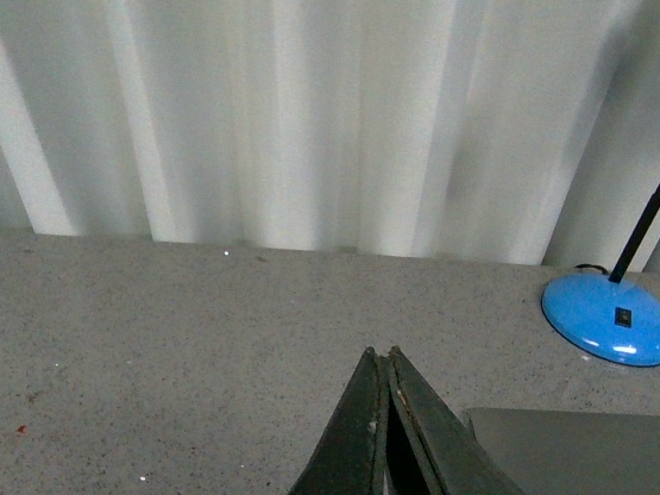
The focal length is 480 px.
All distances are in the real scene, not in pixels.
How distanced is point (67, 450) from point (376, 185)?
39.9 centimetres

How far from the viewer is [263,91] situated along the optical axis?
498 mm

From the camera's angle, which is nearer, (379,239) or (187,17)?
(187,17)

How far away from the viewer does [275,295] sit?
0.522m

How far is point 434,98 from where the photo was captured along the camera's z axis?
0.482 metres

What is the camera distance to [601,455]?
1.198 feet

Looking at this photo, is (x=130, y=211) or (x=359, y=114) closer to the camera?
(x=359, y=114)

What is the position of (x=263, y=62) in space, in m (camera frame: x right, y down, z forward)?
(-0.067, -0.185, 0.482)

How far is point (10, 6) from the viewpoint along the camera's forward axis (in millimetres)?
465

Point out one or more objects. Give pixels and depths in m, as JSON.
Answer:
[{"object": "lid", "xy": [595, 474], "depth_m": 0.351}]

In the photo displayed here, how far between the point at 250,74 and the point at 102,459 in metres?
0.380

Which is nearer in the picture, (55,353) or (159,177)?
(55,353)

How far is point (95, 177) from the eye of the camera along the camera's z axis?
0.594 m

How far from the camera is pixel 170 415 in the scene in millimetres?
382

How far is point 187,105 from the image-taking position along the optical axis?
0.526 m

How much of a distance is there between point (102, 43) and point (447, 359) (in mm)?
476

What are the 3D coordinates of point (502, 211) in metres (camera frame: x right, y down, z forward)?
(0.214, -0.045, 0.588)

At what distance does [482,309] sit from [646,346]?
15.9 cm
